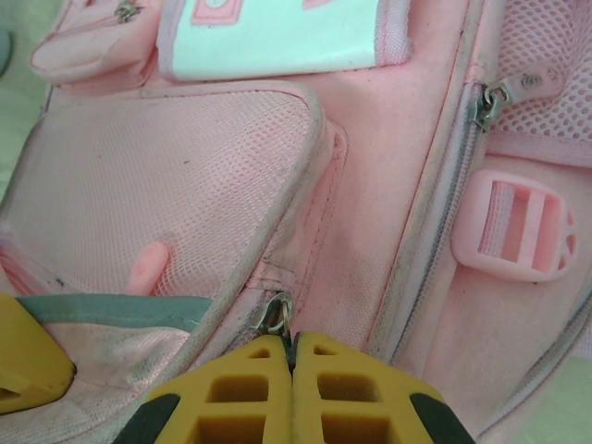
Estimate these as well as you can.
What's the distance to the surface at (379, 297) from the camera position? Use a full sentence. The z-distance from the camera to the surface at (379, 297) is 11.1 centimetres.
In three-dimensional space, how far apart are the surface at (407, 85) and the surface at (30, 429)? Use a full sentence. The actual distance between the surface at (407, 85) and the surface at (30, 429) is close to 16.2 centimetres.
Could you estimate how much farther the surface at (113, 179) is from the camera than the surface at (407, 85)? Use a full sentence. Relative to the surface at (407, 85), the surface at (113, 179) is further back by 3.3 centimetres.
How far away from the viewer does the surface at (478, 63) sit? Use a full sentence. The distance from the camera to the surface at (478, 63) comes out to 11.4 centimetres.
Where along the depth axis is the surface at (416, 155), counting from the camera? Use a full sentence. The surface at (416, 155) sits 11.5 centimetres from the camera.
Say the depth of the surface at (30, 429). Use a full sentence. From where the picture was taken, the surface at (30, 429) is about 11.2 centimetres away.
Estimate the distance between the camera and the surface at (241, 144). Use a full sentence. The distance between the lens and the surface at (241, 144) is 12.8 centimetres.
